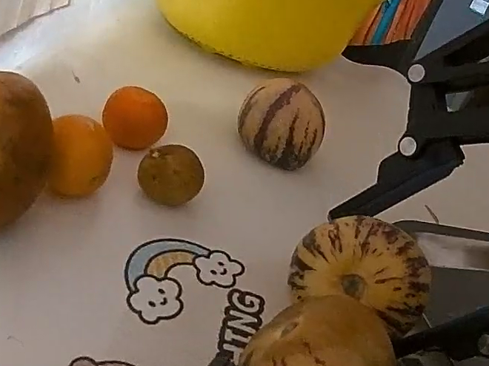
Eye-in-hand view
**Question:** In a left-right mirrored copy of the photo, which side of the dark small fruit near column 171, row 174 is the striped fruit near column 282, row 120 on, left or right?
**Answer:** Left

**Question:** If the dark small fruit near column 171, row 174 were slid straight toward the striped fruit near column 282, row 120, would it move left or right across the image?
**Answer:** Right

